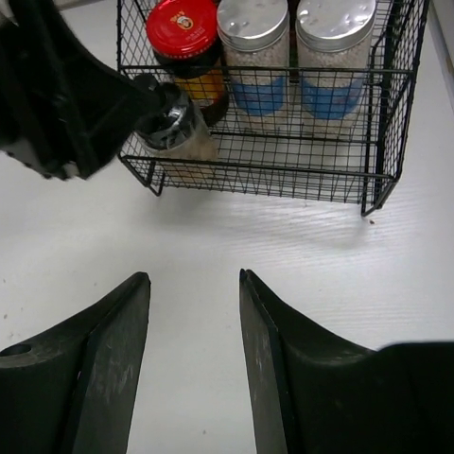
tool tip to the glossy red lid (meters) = 0.260
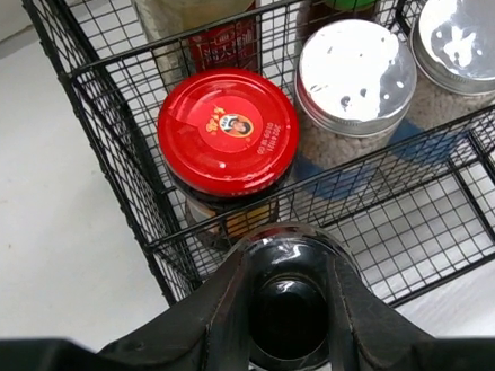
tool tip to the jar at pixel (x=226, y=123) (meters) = 0.088
